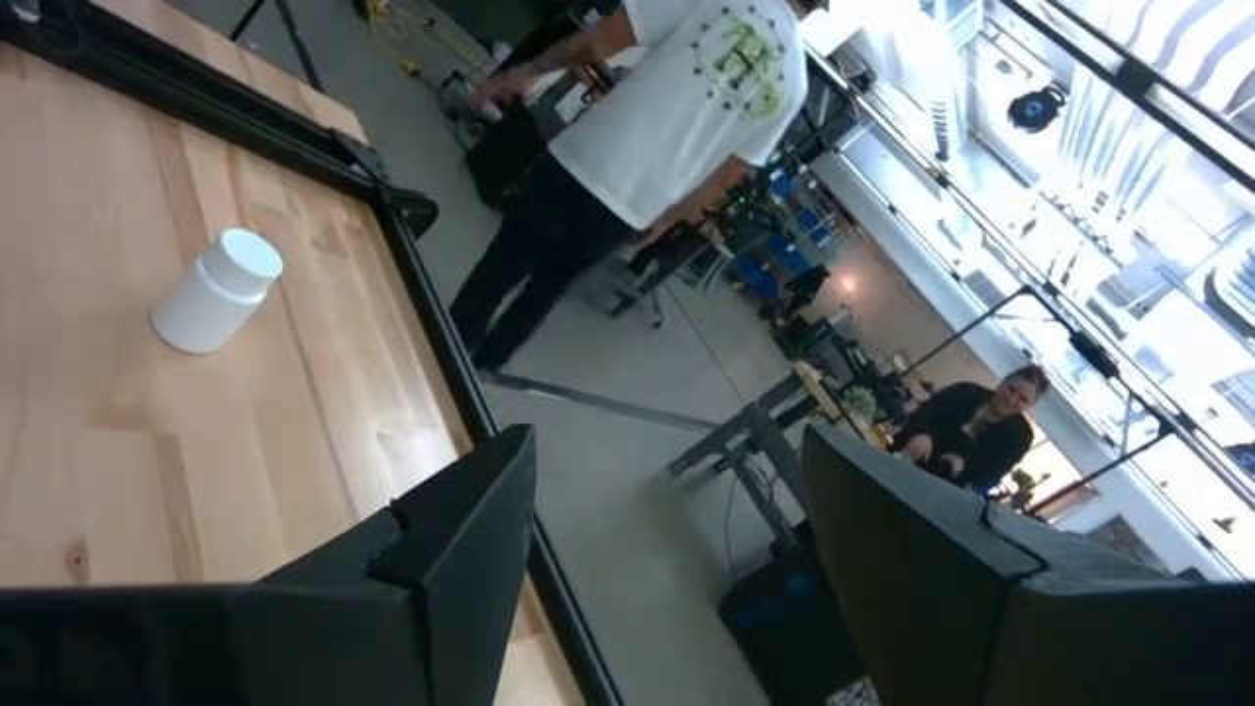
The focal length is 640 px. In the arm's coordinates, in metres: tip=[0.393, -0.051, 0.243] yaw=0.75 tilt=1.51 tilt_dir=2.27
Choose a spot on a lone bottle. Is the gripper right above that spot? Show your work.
Lone bottle: pixel (216, 289)
Where the gripper would land: below the image
Error right in the image ≈ -0.129 m
Error up in the image ≈ 0.235 m
Image right, in the arm's axes = (cos(yaw), sin(yaw)) = (cos(0.75), sin(0.75)) = (0.732, 0.682)
Image up, in the arm's axes = (-sin(yaw), cos(yaw)) = (-0.682, 0.732)
Move = error right × image right + error up × image up = -0.129 × (0.732, 0.682) + 0.235 × (-0.682, 0.732) = (-0.255, 0.084) m
Target = tip + move = (0.393, -0.051) + (-0.255, 0.084) = (0.138, 0.033) m
Length of the move = √((-0.255)² + 0.084²) = 0.268 m
Lined up (within 0.02 m)? 0.268 ≥ 0.02, so no
